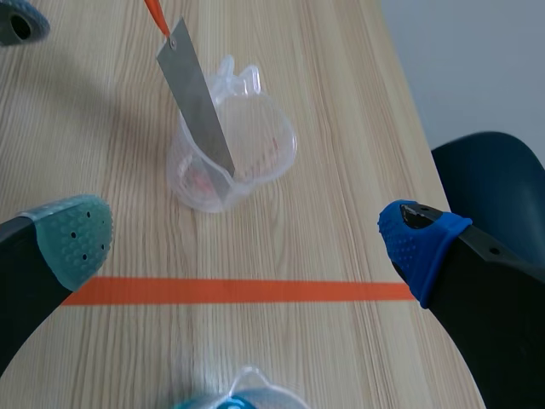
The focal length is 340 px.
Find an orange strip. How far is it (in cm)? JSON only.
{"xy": [103, 290], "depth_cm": 23.7}
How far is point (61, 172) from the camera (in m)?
0.26
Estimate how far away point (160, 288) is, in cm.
25.7
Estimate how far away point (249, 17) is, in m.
0.46
